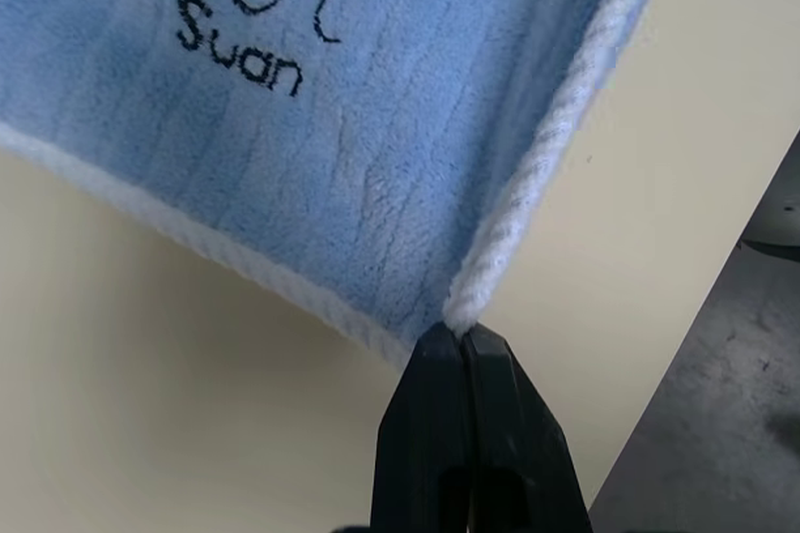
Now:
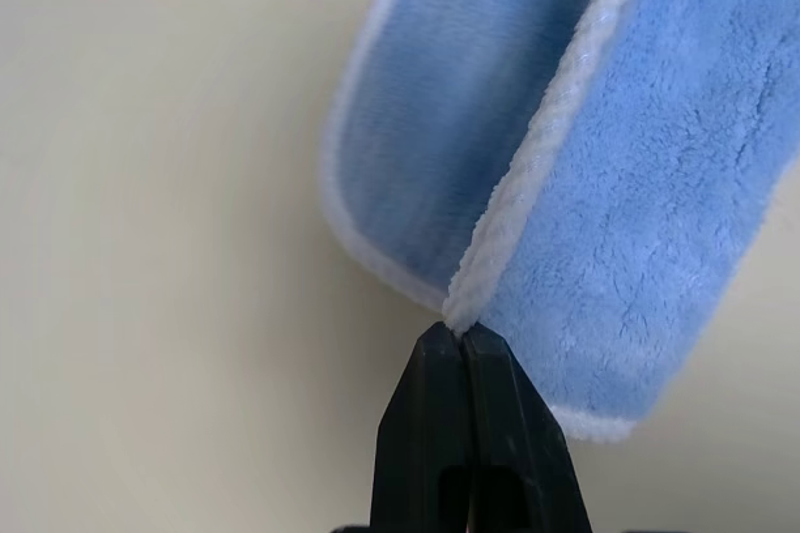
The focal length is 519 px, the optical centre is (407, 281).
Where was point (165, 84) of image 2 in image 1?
out of view
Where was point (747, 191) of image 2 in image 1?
[364, 8]
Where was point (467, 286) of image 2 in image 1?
moved
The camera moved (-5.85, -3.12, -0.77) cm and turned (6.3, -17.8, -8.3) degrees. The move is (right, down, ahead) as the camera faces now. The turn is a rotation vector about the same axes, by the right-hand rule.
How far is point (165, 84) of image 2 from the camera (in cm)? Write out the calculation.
Same point in image 1: out of view, so can't triangulate
Depth ≈ 20.8 cm
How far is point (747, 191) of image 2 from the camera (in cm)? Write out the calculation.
Same point in image 1: (364, 8)
Lens distortion: small
Corrected for the turn = (364, 8) rotated by (-6.3, 17.8, 8.3) degrees = (561, 78)
Shift in x = 561 - 747 = -186 px
Pixels from centre = 561 - 407 = 154 px
Depth = (focal length × move right - pixels from centre × move ahead) / shift = (519 × (-5.85) - 154 × (-0.77)) / (-186) = (-3036.15 - (-118.58)) / (-186) = -2917.57 / (-186) = 15.7 cm
